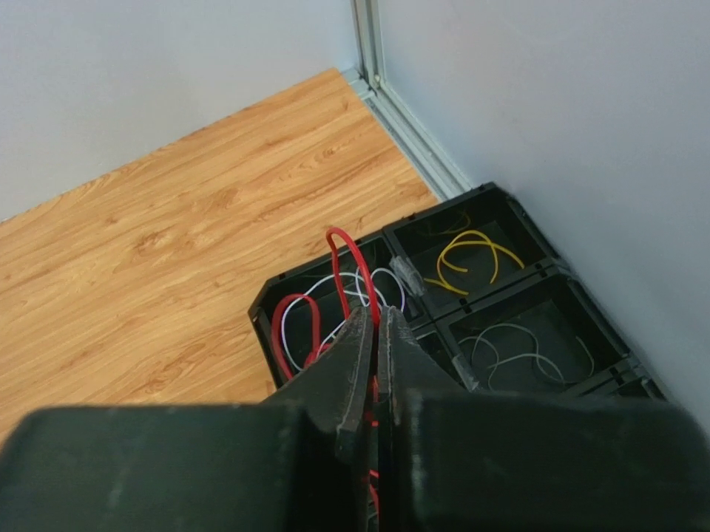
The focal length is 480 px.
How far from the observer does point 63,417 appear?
0.113 feet

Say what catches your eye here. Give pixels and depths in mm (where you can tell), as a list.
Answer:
- red cable (362, 262)
- box (490, 194): 555 mm

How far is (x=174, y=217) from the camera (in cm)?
66.2

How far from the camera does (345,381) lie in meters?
0.086

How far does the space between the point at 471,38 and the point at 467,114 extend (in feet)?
0.333

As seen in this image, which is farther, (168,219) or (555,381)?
(168,219)

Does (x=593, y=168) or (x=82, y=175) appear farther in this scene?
(x=82, y=175)

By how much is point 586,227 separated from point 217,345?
1.411 ft

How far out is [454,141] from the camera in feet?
2.149

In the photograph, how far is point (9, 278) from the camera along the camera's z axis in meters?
0.649

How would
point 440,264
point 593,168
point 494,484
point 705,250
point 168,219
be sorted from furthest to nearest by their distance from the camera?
point 168,219 > point 440,264 > point 593,168 > point 705,250 > point 494,484

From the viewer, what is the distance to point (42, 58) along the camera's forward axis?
1.809 feet

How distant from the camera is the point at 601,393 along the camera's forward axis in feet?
1.374

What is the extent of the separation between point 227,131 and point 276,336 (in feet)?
1.163

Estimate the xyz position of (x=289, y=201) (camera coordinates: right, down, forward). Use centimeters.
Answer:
(-8.8, -8.8, 65.1)

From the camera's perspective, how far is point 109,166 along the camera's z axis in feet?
2.317

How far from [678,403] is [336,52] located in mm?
650

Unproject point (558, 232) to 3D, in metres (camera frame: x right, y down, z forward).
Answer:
(0.229, -0.038, 0.528)
